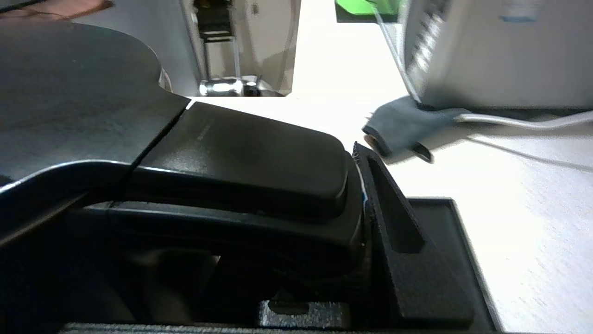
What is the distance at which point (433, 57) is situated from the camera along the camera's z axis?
0.474 meters

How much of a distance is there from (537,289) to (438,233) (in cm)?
11.9

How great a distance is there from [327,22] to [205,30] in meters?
0.612

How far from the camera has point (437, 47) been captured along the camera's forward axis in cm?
46.1

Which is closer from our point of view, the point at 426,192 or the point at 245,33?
the point at 426,192

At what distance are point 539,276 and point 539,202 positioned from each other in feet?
0.414

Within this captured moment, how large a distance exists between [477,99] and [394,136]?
7.09 inches

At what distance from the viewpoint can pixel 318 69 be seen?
70.2cm

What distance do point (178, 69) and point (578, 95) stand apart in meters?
1.624

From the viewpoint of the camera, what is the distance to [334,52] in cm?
75.4

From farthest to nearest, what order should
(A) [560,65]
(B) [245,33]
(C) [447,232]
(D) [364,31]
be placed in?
1. (B) [245,33]
2. (D) [364,31]
3. (A) [560,65]
4. (C) [447,232]

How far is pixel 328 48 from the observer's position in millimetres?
771

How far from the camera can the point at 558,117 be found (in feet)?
1.780

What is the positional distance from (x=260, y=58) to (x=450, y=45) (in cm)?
136.7

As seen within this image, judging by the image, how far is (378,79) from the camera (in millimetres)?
660

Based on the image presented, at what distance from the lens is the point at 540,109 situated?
1.798 feet

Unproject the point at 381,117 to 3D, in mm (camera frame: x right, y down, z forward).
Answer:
(141, -86, 509)

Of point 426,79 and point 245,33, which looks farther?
point 245,33

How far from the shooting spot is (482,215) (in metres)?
0.415

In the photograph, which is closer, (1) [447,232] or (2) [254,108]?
(1) [447,232]

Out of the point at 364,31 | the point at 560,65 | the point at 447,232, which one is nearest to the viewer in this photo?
the point at 447,232

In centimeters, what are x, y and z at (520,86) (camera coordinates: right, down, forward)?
(37.0, -13.6, 49.8)

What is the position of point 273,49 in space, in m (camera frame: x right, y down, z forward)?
(-0.139, -0.647, 1.634)
